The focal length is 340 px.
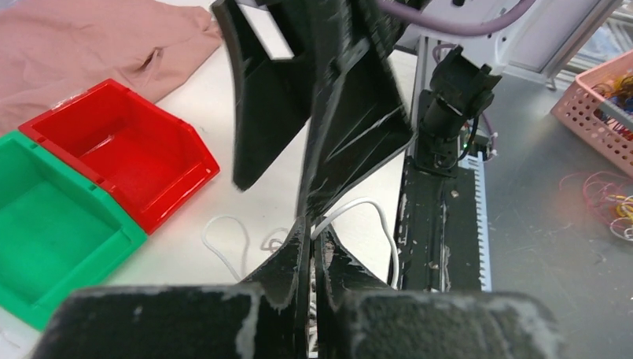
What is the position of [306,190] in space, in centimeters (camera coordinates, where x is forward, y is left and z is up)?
(17.2, 0.5, -0.5)

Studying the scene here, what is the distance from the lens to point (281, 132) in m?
0.243

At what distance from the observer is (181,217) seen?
1.389 ft

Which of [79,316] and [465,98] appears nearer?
[79,316]

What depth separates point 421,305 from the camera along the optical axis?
32 millimetres

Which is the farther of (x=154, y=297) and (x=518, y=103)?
(x=518, y=103)

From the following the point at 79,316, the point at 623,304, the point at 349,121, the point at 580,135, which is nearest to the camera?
the point at 79,316

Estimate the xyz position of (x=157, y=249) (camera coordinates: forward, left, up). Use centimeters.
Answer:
(39.5, 18.5, -8.2)

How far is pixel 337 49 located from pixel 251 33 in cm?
8.8

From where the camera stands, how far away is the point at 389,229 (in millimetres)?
464

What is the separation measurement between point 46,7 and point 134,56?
0.202 meters

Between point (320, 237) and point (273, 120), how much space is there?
0.140m

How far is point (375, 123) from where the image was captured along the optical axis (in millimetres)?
185

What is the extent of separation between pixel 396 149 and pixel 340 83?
53mm

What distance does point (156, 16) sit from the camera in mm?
639

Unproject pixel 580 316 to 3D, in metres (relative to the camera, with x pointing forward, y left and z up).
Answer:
(0.429, -0.338, -0.175)

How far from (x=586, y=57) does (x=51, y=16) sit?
1171 millimetres

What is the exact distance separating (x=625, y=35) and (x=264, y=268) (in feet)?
4.278

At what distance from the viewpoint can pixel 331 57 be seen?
0.503ft

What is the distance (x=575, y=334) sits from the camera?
41.3 centimetres

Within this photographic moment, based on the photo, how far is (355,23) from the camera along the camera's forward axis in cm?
15.3

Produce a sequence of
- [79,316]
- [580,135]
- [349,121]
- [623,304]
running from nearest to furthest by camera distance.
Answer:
[79,316] → [349,121] → [623,304] → [580,135]

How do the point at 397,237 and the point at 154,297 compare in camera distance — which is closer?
the point at 154,297
